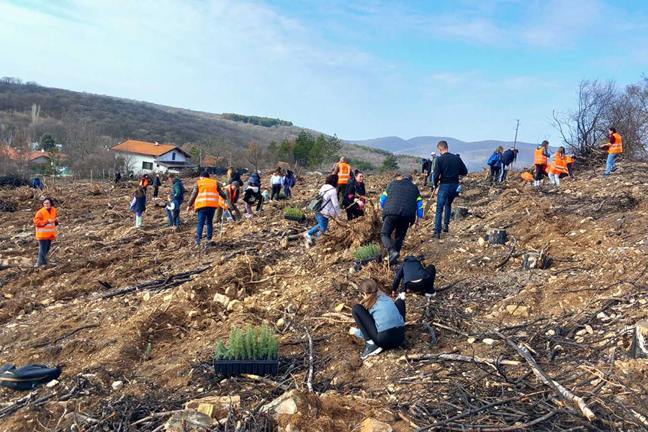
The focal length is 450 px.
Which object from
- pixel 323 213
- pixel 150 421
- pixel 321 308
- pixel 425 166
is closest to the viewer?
pixel 150 421

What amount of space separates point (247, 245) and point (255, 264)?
156cm

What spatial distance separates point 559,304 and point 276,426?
3.34 metres

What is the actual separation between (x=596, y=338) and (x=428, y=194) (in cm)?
990

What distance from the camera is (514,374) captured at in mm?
3715

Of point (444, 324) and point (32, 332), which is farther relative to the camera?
point (32, 332)

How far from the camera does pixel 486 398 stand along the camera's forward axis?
3389 mm

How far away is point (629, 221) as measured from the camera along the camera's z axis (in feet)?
22.4

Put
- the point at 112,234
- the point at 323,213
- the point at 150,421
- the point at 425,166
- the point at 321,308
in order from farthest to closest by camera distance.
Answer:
the point at 425,166
the point at 112,234
the point at 323,213
the point at 321,308
the point at 150,421

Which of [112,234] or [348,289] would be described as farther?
[112,234]

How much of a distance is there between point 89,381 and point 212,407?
1861mm

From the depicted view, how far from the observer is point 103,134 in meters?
79.6

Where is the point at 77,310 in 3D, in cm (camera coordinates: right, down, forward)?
(-372, 143, 677)

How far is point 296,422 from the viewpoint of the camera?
312 centimetres

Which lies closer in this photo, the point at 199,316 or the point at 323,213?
the point at 199,316

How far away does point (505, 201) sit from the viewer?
10344 mm

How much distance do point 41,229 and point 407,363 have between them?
323 inches

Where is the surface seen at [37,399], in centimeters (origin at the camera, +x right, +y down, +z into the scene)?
(-273, 175, 429)

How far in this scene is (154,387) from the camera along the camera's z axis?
436cm

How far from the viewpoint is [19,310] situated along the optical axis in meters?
6.93

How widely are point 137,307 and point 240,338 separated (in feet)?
9.82

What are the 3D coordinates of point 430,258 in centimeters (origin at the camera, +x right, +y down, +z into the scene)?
(167, 66, 702)

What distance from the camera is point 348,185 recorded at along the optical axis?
8.82m
